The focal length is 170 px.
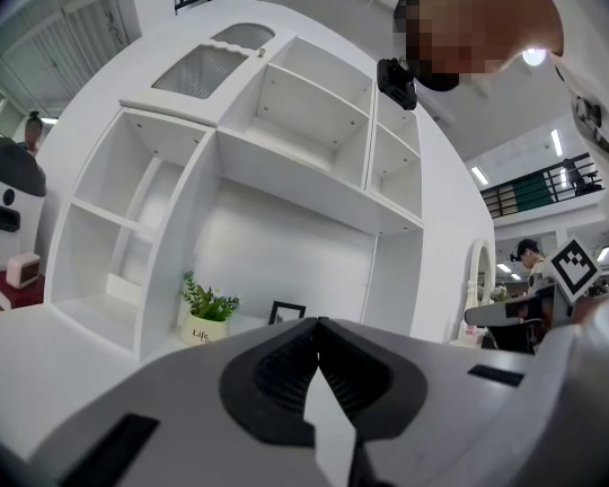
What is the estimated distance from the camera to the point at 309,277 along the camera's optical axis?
0.649 meters

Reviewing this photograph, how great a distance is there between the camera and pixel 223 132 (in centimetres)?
31.1

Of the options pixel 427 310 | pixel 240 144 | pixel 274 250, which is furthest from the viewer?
pixel 427 310

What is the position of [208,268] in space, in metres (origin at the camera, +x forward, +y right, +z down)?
(0.547, -0.334, 0.090)

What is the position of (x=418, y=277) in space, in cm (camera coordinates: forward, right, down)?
(49.4, 37.8, 11.8)

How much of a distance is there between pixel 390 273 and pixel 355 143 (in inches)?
19.91

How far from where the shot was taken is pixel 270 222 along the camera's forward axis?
0.626m

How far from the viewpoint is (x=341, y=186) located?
1.390 ft

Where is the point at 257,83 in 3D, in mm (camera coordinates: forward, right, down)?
(391, -150, -486)

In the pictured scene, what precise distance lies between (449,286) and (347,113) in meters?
1.163

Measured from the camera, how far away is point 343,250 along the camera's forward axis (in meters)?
0.703

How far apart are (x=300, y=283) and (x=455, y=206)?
1.294 metres

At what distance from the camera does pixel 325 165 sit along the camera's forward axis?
2.210 ft

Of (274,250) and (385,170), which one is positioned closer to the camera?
(274,250)

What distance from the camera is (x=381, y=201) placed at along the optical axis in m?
0.454

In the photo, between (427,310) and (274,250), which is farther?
(427,310)

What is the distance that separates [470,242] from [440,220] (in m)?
0.524

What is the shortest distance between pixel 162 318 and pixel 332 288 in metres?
0.564

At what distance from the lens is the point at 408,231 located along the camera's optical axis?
22.85 inches

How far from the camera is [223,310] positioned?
0.420m

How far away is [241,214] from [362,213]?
0.430m

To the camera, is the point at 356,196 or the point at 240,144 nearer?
the point at 240,144

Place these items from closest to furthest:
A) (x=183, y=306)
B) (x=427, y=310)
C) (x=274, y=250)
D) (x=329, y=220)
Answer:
(x=183, y=306) → (x=274, y=250) → (x=329, y=220) → (x=427, y=310)
